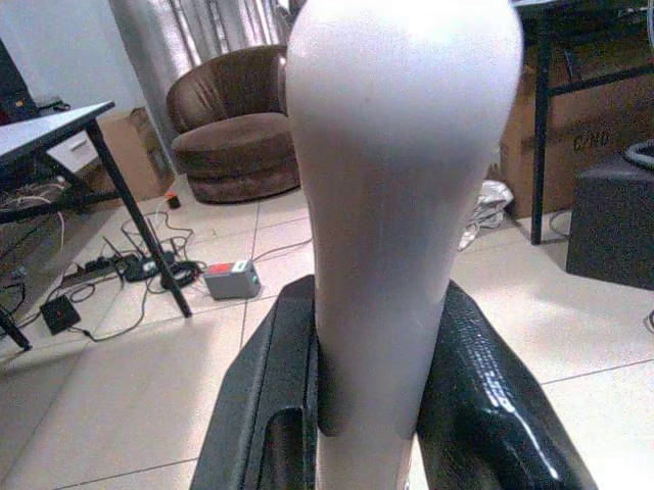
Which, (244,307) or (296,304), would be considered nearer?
(296,304)

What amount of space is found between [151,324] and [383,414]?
1.339 meters

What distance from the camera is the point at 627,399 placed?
794mm

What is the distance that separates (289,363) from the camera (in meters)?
0.063

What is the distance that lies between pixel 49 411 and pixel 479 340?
1277 millimetres

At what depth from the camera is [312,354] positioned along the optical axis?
0.218ft

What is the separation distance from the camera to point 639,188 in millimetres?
900

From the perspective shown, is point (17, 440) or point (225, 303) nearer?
point (17, 440)

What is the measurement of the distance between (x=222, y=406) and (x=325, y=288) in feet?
0.077

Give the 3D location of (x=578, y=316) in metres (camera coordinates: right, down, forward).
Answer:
(0.586, 0.169, 0.967)

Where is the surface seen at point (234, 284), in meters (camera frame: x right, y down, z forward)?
(-0.290, 0.121, 1.278)

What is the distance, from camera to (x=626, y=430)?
74.8 cm

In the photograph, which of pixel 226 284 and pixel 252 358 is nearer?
pixel 252 358

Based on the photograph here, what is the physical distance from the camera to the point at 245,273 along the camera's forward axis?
4.107ft

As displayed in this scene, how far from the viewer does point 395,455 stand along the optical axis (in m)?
0.085

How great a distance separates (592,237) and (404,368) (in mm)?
1139

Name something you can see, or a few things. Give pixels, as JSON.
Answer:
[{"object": "broom handle", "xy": [392, 205]}, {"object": "cardboard box", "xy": [597, 123]}]

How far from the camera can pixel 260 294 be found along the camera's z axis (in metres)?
1.300
